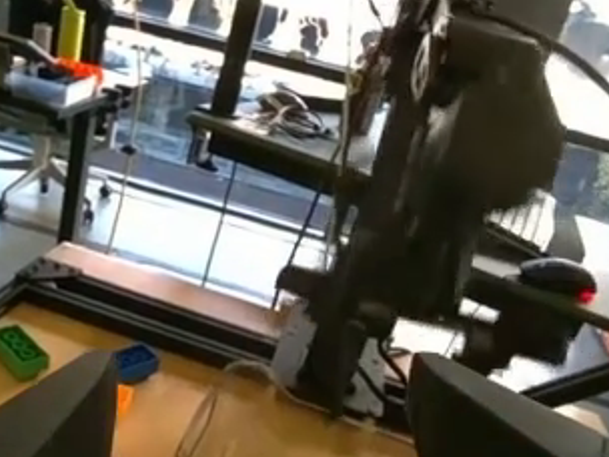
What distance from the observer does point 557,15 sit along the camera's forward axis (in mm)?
1292

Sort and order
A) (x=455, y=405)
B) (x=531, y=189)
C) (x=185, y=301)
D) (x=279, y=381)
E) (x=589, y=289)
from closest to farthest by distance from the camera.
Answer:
(x=455, y=405) < (x=531, y=189) < (x=279, y=381) < (x=185, y=301) < (x=589, y=289)

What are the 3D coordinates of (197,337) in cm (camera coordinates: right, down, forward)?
(-12.6, 12.7, 73.9)

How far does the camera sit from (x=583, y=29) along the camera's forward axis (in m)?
3.290

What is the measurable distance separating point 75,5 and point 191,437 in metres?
2.281

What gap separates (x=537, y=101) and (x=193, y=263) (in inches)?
95.01

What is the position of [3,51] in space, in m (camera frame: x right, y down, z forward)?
(-0.899, -0.531, 1.851)

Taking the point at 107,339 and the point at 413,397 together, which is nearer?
the point at 413,397

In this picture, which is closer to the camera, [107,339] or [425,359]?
[425,359]

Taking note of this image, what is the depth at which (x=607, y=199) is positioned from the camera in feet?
11.463

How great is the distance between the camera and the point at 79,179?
230.9 cm

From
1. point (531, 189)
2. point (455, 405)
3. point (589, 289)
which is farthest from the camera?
point (589, 289)

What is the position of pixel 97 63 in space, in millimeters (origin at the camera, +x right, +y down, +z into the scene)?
(-813, -645, 2480)

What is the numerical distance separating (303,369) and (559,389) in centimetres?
25.4

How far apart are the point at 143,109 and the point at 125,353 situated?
2.951 meters

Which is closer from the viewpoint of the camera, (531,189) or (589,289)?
(531,189)

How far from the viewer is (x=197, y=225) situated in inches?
121.87

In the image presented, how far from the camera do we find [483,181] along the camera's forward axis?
1.279 feet

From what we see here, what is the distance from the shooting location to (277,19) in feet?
10.359

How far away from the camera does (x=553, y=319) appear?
1023 millimetres

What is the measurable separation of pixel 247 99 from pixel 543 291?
2.170ft

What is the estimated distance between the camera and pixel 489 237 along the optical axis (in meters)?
1.192

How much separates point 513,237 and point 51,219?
7.846 feet
